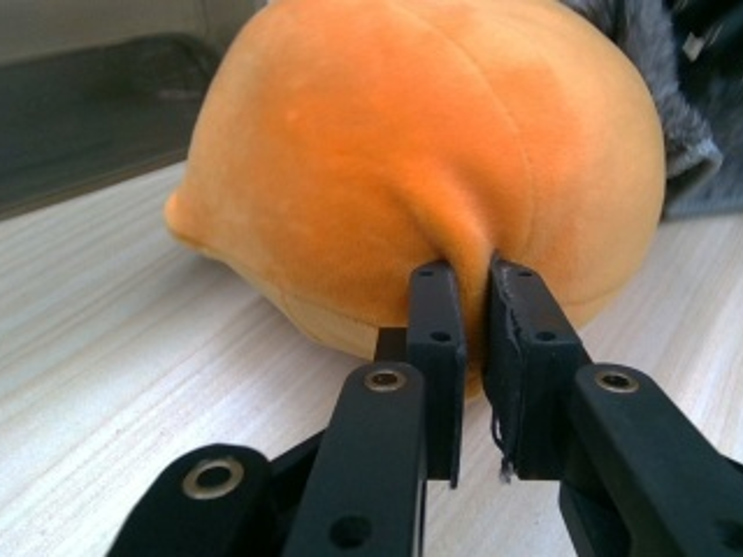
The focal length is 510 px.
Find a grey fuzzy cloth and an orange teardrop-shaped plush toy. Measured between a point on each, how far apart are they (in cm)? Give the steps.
Grey fuzzy cloth: pixel (725, 131), depth: about 21.9 cm
Orange teardrop-shaped plush toy: pixel (428, 131), depth: about 10.7 cm
Gap in the image plane: about 13.4 cm
Depth gap = 21.9 - 10.7 = 11.2 cm
Straight-line distance = sqrt(gap in the image plane^2 + depth gap^2) = sqrt(13.4^2 + 11.2^2) = 17.5 cm
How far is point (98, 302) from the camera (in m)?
0.176
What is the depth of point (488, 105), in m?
0.122
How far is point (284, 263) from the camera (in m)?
0.138
